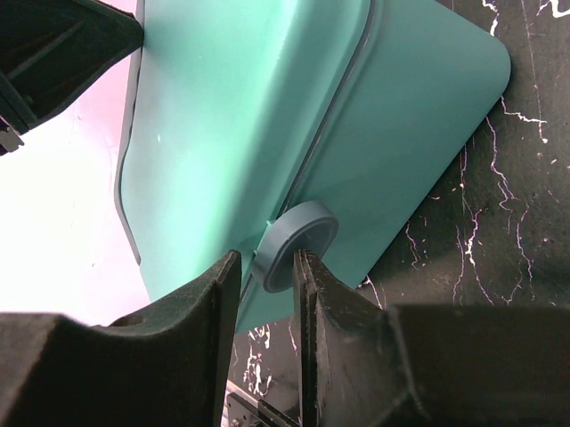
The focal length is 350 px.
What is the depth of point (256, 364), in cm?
43.0
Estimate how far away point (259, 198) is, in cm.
14.3
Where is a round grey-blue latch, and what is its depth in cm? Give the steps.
Pixel: (307, 226)
Edges: (256, 279), (328, 210)
Size in pixels = sqrt((328 - 256)^2 + (279 - 210)^2) = 100 px
Actual size: about 4.3 cm
Distance = focal length * actual size / size in pixels = 350 * 4.3 / 100 = 15.1 cm
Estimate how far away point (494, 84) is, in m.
0.18
